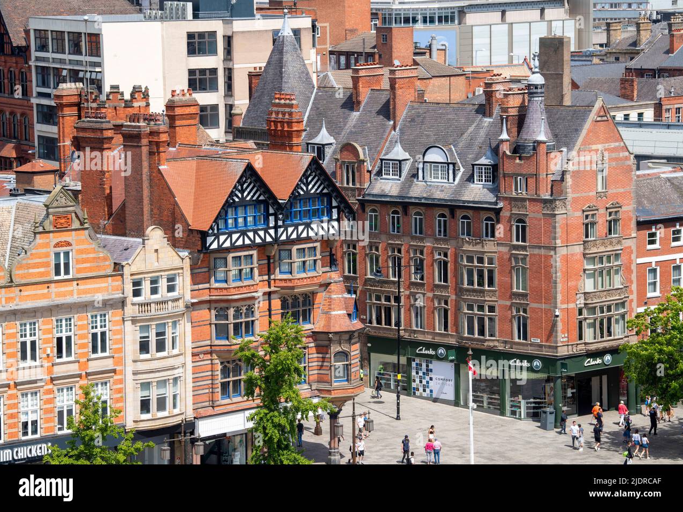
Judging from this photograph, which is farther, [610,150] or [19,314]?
[610,150]

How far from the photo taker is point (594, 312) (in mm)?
76143

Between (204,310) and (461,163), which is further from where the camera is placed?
(461,163)

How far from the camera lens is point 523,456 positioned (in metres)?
68.0

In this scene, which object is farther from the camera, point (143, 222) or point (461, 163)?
point (461, 163)

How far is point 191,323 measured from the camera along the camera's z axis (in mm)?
60398

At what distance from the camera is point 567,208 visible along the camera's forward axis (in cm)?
7427

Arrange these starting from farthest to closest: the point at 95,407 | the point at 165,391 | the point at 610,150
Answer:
the point at 610,150
the point at 165,391
the point at 95,407

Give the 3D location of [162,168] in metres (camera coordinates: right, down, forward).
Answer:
(-8.32, -4.08, 61.21)

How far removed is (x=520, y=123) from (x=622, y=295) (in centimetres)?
1170

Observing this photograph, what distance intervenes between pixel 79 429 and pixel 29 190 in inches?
895

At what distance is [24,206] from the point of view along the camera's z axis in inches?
2277

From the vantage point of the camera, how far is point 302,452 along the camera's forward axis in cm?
6184

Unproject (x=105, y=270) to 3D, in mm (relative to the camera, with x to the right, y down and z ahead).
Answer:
(-10075, 640, 56300)

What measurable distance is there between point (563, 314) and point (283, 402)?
2177 centimetres

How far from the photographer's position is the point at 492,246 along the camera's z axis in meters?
77.1

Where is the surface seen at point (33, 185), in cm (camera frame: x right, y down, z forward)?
(-1644, -378, 7042)

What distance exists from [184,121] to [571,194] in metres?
21.9

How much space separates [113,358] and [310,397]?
10.4 meters

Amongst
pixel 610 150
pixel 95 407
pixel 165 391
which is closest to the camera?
pixel 95 407

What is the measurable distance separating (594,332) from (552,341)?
289 cm

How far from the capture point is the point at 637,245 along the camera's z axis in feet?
260
